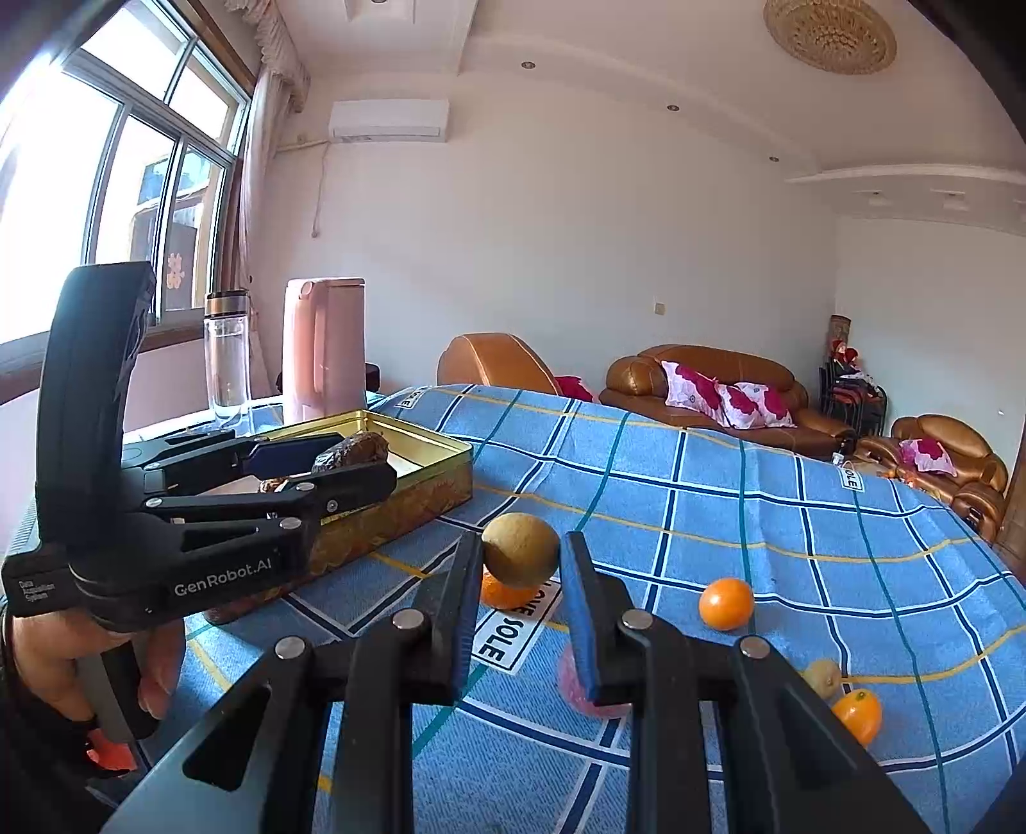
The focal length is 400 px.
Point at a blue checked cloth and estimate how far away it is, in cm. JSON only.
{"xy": [764, 502], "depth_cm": 36.0}
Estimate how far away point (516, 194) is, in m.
2.292
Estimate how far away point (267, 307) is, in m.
2.149
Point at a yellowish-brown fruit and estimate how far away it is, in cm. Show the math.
Pixel: (521, 545)
Edge pixels: (520, 513), (520, 587)
Size in the image = 587 − 513 = 74 px
Physical size ≈ 2.4 cm
Depth = focal length × physical size ÷ size in the image = 400 × 2.4 ÷ 74 = 13.0 cm
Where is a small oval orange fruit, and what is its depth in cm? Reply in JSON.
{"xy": [507, 600], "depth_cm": 23.1}
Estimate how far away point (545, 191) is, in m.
2.323
